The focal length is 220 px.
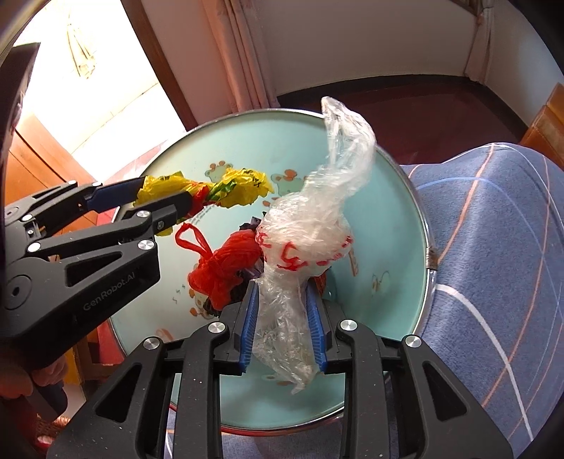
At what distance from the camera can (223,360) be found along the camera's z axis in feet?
0.202

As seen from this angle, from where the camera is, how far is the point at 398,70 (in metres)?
0.961

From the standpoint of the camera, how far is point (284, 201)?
114 millimetres

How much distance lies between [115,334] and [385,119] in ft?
4.299

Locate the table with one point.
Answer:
(388, 219)

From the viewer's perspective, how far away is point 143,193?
0.401 ft

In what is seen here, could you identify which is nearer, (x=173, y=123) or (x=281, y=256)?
(x=281, y=256)

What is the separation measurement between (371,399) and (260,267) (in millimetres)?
102

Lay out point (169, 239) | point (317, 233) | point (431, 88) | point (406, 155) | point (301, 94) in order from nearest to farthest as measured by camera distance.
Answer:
1. point (317, 233)
2. point (169, 239)
3. point (406, 155)
4. point (301, 94)
5. point (431, 88)

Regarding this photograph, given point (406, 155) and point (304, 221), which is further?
point (406, 155)

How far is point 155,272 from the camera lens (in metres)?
0.086

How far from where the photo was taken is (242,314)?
8.4 centimetres

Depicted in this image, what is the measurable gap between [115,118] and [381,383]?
8.824 feet

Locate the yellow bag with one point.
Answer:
(243, 187)

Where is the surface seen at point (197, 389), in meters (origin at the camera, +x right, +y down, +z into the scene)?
(-0.022, 0.043, 0.044)

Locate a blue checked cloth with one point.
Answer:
(494, 247)

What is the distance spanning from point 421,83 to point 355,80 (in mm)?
668

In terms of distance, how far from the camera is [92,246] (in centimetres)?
7.4

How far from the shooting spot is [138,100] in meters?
1.632

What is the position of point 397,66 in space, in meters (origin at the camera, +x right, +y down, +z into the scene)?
(0.752, -1.048, 0.926)

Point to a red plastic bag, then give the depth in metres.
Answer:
(222,268), 0.138 metres
